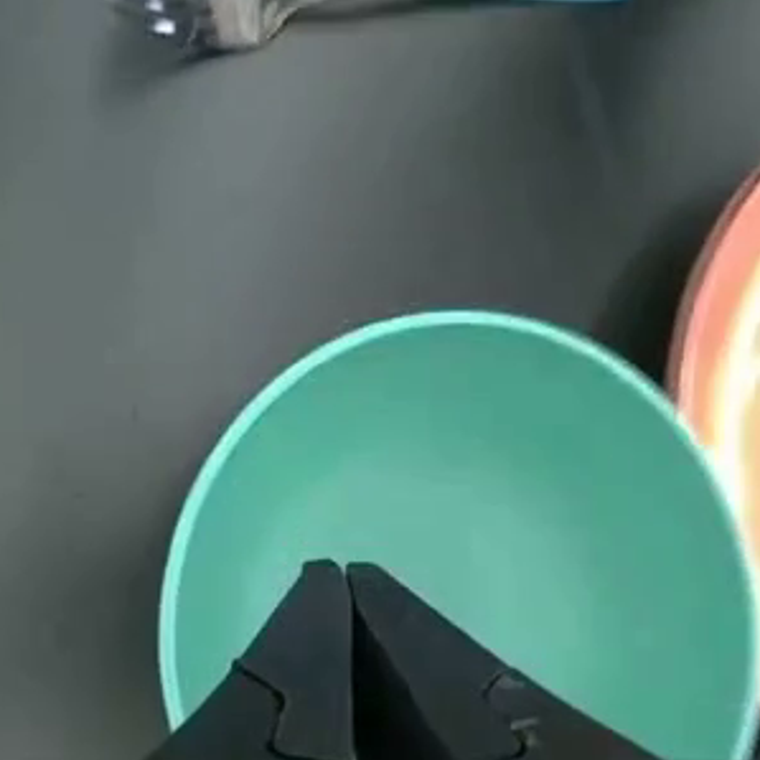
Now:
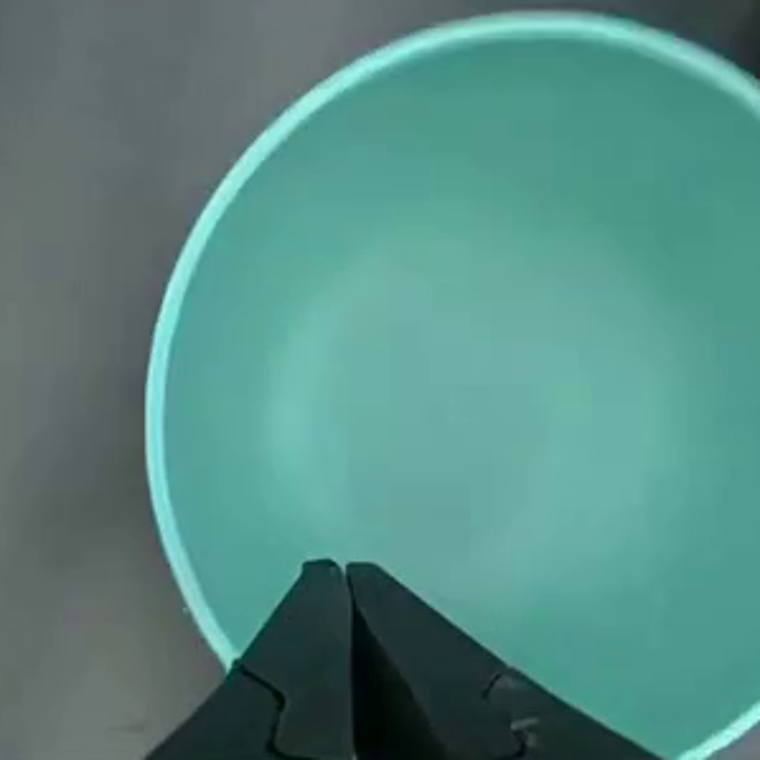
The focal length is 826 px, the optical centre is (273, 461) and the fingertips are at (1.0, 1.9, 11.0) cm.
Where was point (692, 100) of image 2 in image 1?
[579, 373]
